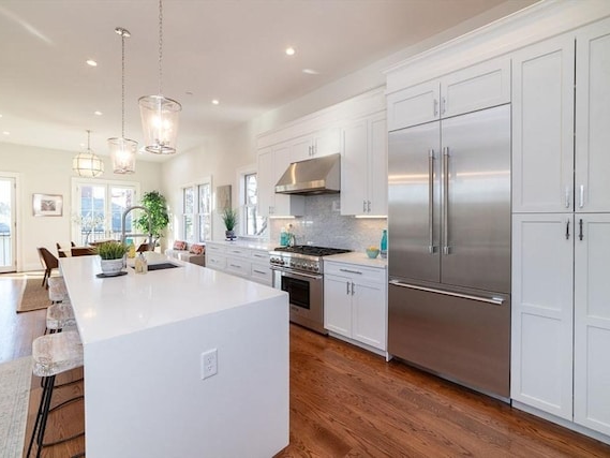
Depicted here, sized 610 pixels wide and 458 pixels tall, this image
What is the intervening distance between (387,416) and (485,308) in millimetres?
1035

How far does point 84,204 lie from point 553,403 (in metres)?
10.1

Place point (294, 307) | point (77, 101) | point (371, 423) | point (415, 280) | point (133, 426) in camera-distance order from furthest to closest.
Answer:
1. point (77, 101)
2. point (294, 307)
3. point (415, 280)
4. point (371, 423)
5. point (133, 426)

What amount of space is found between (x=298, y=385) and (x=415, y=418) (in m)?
0.90

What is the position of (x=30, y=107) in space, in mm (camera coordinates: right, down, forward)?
(-4514, -1990, 5028)

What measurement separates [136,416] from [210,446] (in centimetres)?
43

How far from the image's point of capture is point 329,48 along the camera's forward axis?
3331 millimetres

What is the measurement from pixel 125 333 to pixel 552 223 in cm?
245

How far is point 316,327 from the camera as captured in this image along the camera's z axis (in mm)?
3587

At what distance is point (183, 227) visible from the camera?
27.2ft

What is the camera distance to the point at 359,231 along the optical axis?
379 cm

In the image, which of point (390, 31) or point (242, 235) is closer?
point (390, 31)

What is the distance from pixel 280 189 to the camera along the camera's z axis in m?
4.08

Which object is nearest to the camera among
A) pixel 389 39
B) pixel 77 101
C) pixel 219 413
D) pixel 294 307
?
pixel 219 413

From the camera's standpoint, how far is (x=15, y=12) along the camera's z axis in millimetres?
2703

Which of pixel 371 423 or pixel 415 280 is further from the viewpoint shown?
pixel 415 280

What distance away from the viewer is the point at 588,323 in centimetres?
188

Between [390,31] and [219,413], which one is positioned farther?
[390,31]

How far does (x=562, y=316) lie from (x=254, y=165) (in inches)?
187

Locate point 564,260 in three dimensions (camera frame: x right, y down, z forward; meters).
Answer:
(1.63, 0.20, 1.95)

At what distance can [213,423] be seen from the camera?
144cm

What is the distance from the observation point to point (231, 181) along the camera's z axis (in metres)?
6.24

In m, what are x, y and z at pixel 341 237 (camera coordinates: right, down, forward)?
(0.47, 0.11, 4.00)
